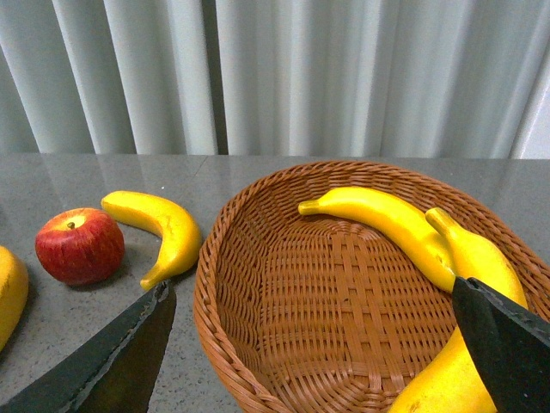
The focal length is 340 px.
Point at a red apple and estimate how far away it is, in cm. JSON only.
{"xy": [79, 245], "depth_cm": 30.0}
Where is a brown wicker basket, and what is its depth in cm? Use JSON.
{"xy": [318, 318], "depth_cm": 27.9}
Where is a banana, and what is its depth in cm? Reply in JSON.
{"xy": [149, 212], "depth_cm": 38.5}
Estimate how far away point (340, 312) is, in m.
0.285
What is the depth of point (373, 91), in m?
0.577
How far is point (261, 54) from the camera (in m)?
0.575
